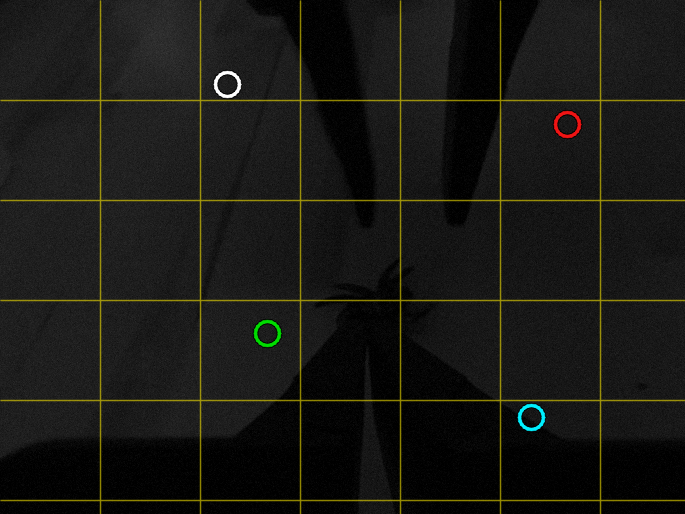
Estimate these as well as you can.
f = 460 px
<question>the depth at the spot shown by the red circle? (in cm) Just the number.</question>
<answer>16.5</answer>
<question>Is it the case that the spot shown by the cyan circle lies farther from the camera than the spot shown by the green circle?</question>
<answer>Nope</answer>
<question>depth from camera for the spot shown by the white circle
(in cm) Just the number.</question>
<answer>21.3</answer>
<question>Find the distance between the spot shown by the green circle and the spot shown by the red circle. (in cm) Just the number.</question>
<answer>12.6</answer>
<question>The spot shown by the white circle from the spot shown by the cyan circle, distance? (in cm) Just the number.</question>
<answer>18.4</answer>
